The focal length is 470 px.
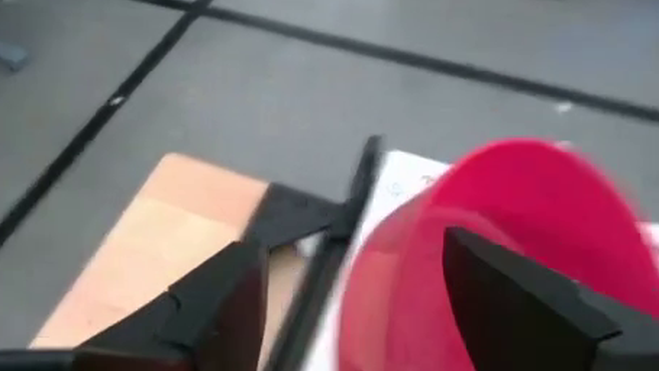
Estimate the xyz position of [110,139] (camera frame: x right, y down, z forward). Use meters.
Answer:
(-0.695, -0.145, 1.446)

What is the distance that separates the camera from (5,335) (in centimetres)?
109.9

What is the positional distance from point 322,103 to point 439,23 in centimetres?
60.4

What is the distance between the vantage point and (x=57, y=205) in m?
1.297

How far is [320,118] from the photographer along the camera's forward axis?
152.9 cm

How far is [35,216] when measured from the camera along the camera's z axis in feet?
4.159

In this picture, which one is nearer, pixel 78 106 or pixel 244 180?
pixel 244 180

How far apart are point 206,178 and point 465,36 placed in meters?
1.569

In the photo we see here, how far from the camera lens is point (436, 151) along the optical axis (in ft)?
4.777

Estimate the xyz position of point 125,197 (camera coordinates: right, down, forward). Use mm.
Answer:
(-586, 35, 1317)

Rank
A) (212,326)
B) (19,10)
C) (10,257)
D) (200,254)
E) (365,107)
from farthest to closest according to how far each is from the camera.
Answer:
(19,10), (365,107), (10,257), (200,254), (212,326)

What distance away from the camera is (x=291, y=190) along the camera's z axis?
0.385 metres

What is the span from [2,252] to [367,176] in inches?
48.95

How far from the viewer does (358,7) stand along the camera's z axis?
185.4cm

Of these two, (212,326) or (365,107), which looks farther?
(365,107)

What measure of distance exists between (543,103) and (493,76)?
0.624ft

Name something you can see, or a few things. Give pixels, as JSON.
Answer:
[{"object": "glossy red mini bowl", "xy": [420, 318]}]

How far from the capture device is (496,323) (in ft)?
0.277
